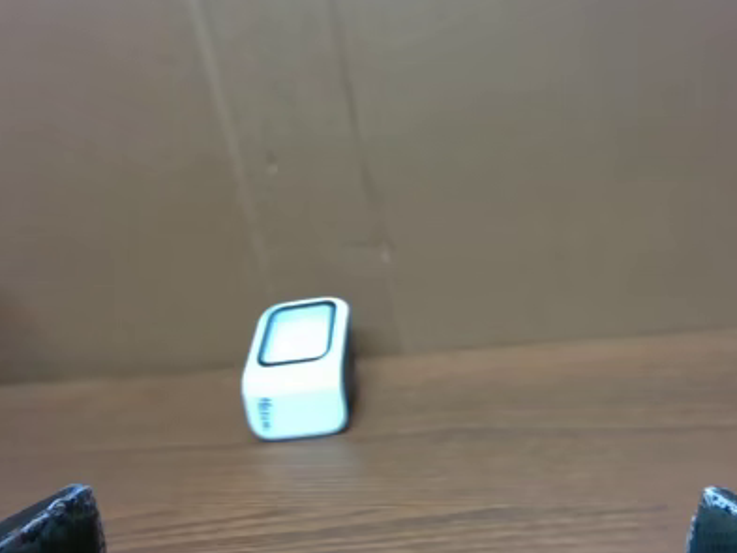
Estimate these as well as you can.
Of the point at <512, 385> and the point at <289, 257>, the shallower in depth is the point at <512, 385>.
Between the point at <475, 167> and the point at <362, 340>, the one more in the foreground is the point at <475, 167>.
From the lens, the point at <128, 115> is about 657 millimeters away.
